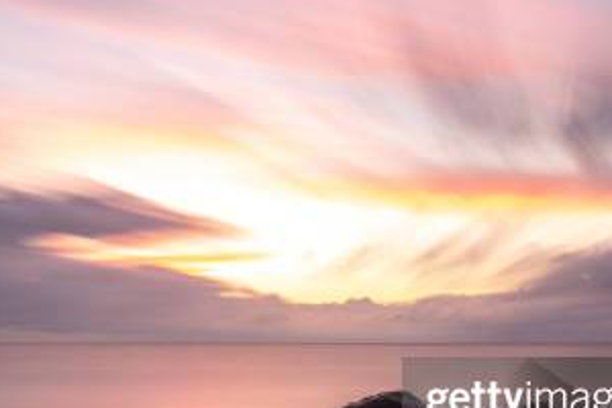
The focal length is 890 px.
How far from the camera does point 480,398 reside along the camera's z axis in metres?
59.0

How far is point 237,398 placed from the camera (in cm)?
6997

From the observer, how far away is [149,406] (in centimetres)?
6126

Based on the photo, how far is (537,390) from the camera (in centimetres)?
5229

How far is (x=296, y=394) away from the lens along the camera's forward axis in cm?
7451
